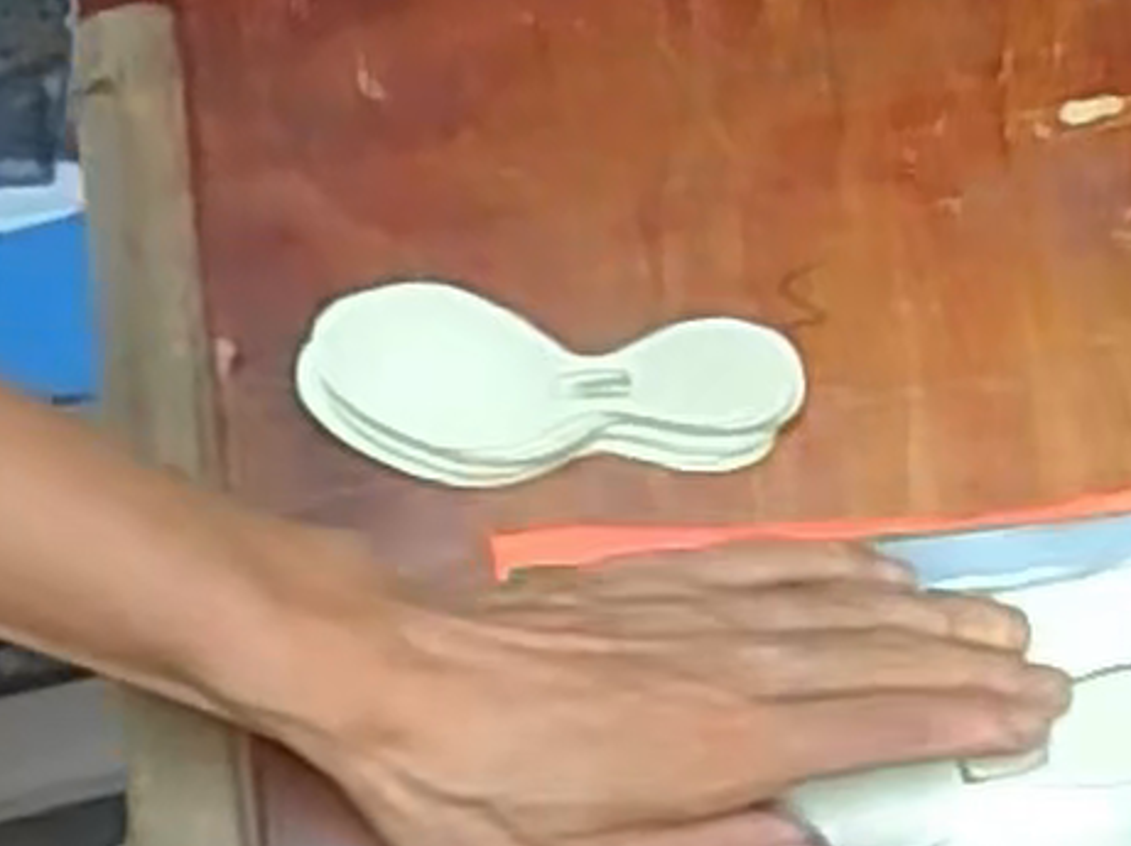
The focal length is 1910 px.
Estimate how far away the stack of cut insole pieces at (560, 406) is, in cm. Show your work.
Endpoints: (295, 361), (794, 419)
Real size ≈ 15.0 cm
Size in the image = √((794 - 295)² + (419 - 361)²) = 502 px
Depth = focal length · real size / size in the image = 1910 · 15.0 / 502 = 57.1 cm
